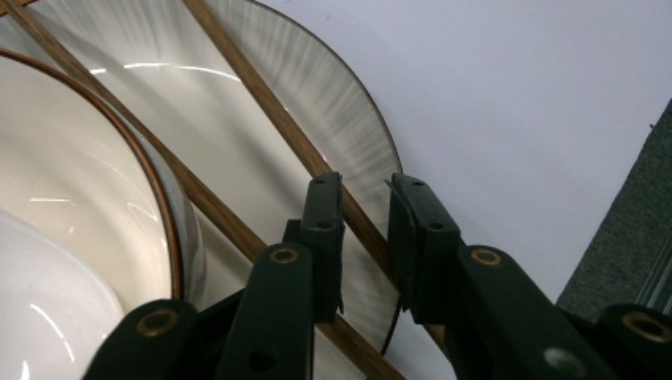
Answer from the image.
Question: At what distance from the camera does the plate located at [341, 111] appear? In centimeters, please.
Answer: 13.0

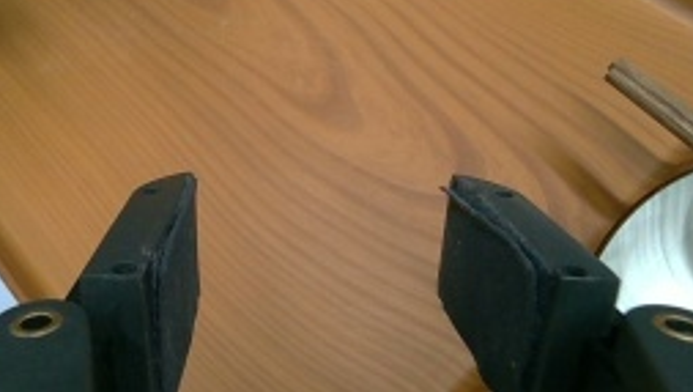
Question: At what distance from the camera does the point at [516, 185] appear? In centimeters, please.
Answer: 20.3

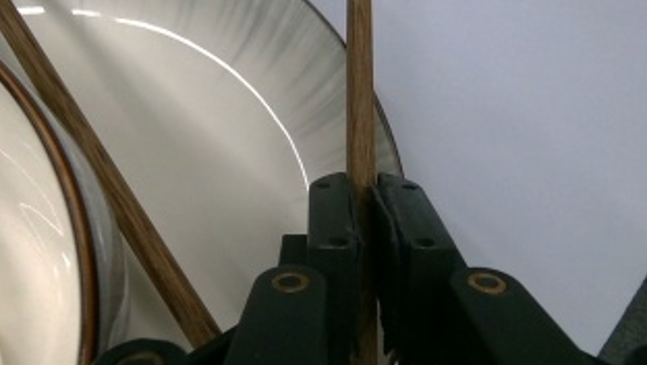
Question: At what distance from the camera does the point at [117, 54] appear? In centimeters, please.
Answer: 13.3

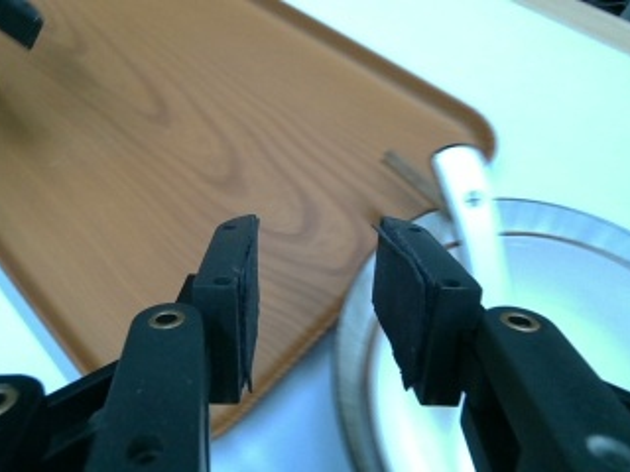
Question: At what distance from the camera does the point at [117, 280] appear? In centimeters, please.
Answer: 20.6

